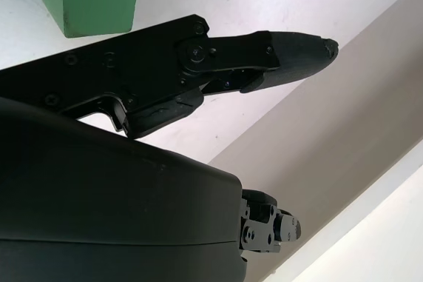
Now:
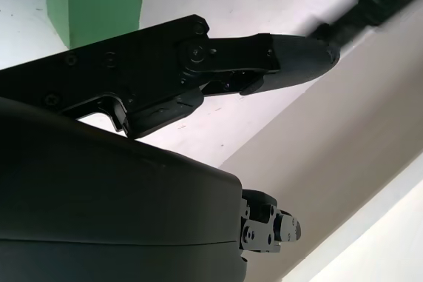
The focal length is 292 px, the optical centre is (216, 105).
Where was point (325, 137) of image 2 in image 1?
[319, 130]
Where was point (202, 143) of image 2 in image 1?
[198, 134]
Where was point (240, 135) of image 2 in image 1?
[235, 127]
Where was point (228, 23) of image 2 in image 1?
[226, 11]
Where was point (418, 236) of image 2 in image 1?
[409, 228]
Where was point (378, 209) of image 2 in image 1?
[371, 201]
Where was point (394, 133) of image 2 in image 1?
[387, 127]
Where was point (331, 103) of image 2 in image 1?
[326, 97]
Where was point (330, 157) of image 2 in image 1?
[324, 150]
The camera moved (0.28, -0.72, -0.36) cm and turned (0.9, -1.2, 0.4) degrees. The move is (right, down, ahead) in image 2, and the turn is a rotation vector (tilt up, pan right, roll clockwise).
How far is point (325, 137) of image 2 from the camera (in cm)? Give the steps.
In image 1: (319, 130)
Lens distortion: small
Corrected for the turn = (319, 130) rotated by (-0.9, 1.2, -0.4) degrees = (326, 134)
Shift in y = 134 - 137 = -3 px, too small to triangulate
Estimated depth ~ 94.7 cm
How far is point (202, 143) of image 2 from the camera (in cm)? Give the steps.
In image 1: (198, 134)
Lens distortion: small
Corrected for the turn = (198, 134) rotated by (-0.9, 1.2, -0.4) degrees = (204, 139)
Shift in y = 139 - 143 = -4 px, too small to triangulate
Estimated depth ~ 53.7 cm
